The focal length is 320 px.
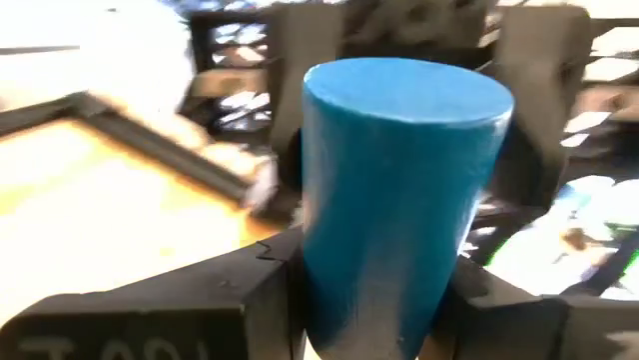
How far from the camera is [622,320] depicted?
3.5 centimetres

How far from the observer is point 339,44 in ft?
0.38

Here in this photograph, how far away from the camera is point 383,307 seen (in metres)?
0.07

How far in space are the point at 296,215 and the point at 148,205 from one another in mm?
239

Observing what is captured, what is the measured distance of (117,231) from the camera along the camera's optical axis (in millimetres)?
378

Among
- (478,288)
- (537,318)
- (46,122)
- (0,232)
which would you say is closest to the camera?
(537,318)

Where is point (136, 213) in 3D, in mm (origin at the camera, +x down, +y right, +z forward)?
(39, -240, 415)

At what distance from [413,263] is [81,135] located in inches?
22.38

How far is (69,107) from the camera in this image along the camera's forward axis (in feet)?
1.60

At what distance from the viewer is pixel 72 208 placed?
1.213ft

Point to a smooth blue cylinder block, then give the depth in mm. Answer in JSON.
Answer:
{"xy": [400, 190], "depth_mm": 52}

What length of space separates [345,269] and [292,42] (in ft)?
0.28

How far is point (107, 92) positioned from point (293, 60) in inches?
24.56

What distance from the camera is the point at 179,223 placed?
444 millimetres

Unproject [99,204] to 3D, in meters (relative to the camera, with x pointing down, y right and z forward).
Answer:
(0.026, -0.274, 0.394)

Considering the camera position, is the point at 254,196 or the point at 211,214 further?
the point at 254,196

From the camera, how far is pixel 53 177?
0.39m

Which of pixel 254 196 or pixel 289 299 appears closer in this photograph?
pixel 289 299
